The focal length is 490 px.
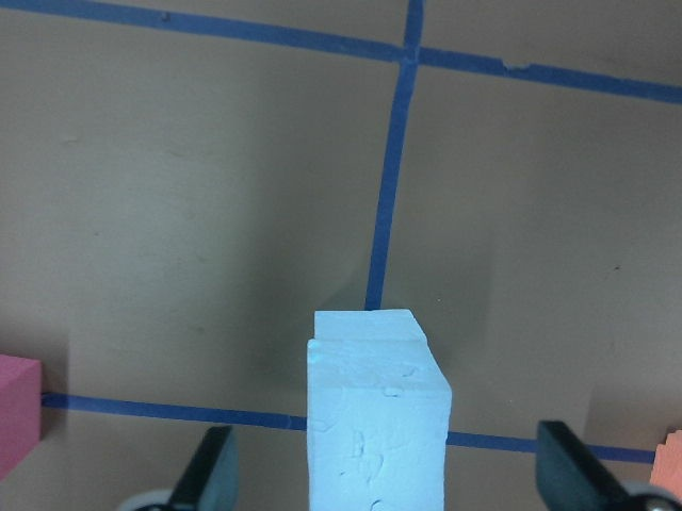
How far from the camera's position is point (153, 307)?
328 mm

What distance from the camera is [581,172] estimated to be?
0.316m

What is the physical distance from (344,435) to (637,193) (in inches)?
9.65

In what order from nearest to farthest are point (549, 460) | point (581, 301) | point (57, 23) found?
point (549, 460), point (57, 23), point (581, 301)

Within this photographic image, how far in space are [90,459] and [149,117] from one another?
0.241m

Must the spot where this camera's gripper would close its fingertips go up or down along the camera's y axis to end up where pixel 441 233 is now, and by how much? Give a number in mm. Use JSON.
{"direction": "up", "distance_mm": 73}

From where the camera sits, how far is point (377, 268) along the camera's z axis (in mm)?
326

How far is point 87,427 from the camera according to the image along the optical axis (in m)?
0.342

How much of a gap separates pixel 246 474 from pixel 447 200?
24.0cm

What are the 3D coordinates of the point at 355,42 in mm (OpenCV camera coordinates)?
(7, -129, 295)

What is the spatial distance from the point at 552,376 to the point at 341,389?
0.639 ft

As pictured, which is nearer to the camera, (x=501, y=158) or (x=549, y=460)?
(x=549, y=460)

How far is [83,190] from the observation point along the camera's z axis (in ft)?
1.017

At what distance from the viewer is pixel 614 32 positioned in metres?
0.297

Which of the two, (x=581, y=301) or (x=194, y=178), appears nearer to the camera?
(x=194, y=178)

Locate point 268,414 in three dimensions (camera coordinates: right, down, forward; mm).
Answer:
(-53, 110, 347)

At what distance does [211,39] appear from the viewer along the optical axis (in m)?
0.293

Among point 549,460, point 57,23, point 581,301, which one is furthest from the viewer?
point 581,301

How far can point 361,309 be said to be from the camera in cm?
33.2

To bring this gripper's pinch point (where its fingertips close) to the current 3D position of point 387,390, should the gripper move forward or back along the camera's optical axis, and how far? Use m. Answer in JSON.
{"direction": "forward", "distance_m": 0.064}

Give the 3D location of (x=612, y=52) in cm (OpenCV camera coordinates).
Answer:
(16.3, -12.5, 30.0)

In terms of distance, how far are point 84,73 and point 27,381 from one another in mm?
194

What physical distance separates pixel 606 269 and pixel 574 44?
146 millimetres

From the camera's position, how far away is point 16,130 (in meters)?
0.300

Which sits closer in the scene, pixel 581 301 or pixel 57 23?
pixel 57 23

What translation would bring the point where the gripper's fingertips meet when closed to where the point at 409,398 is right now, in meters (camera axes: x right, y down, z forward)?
(0.017, 0.006, 0.063)

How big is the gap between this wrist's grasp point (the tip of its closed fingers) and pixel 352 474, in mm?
83
